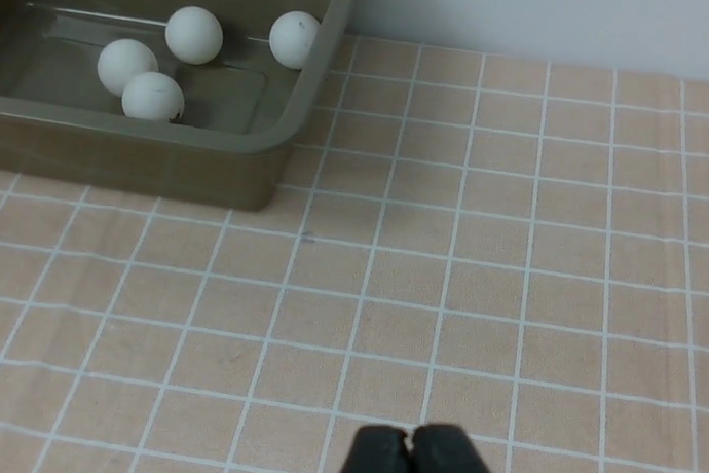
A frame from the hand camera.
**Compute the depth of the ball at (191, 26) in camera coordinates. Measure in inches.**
In this image, the depth of the ball at (191, 26) is roughly 25.6 inches.

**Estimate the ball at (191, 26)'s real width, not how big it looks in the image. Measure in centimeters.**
To fit around the ball at (191, 26), the fingers should spread 3.9 centimeters.

